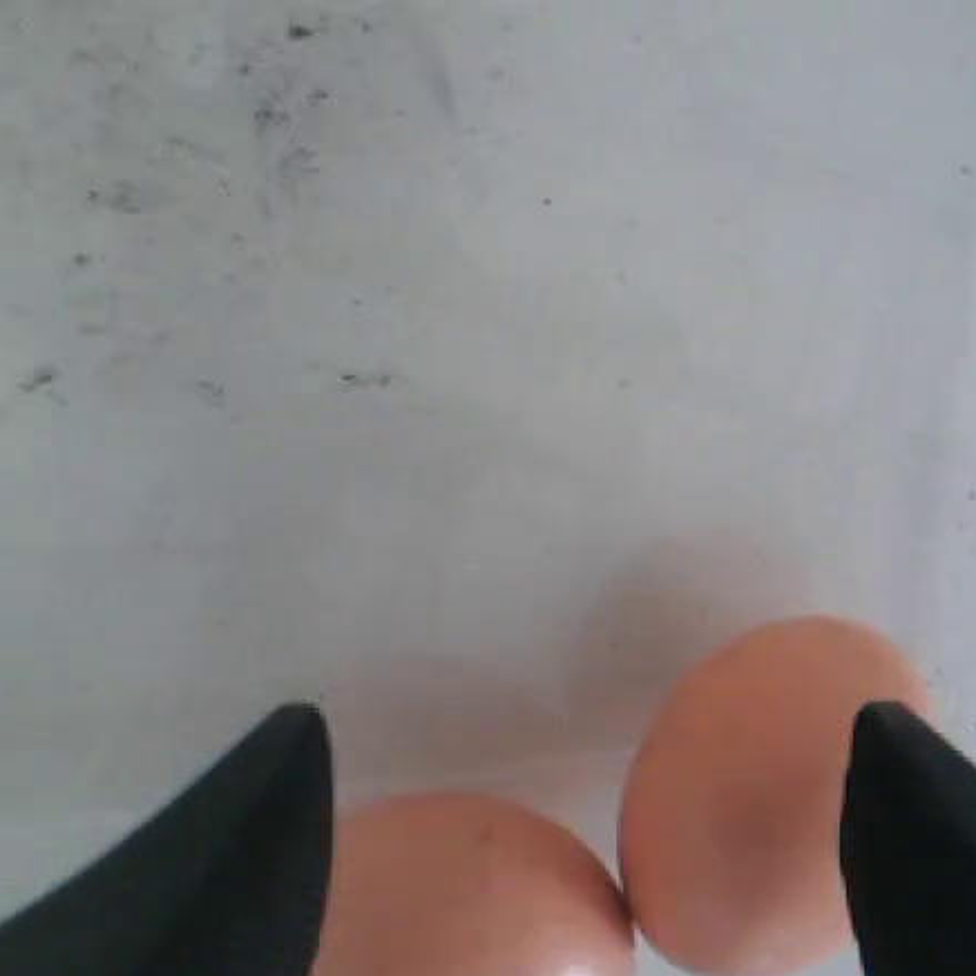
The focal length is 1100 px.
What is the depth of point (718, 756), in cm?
14.0
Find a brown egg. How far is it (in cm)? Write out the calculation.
Location: (731, 814)
Opposite edges: (701, 972), (818, 617)
Apparent span = √((818 - 701)² + (972 - 617)²) = 374 px
Real span ≈ 4.9 cm
Depth = focal length · real span / apparent span = 1100 · 4.9 / 374 = 14.4 cm
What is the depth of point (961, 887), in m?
0.09
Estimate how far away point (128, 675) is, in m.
0.17
